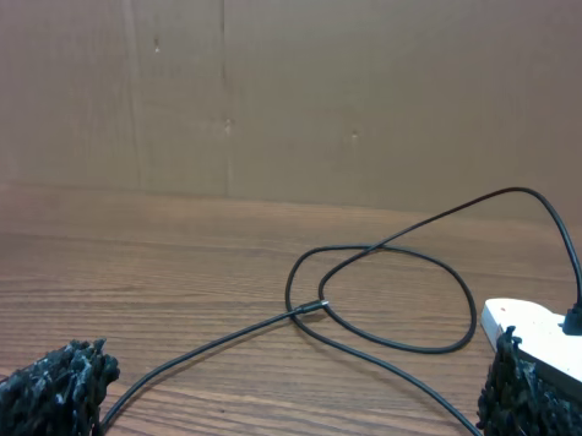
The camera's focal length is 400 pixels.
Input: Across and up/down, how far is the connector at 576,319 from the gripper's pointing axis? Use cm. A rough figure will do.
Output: The gripper should go 20 cm to the right and 11 cm down.
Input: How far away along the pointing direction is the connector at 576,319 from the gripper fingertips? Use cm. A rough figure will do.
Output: Around 16 cm to go.
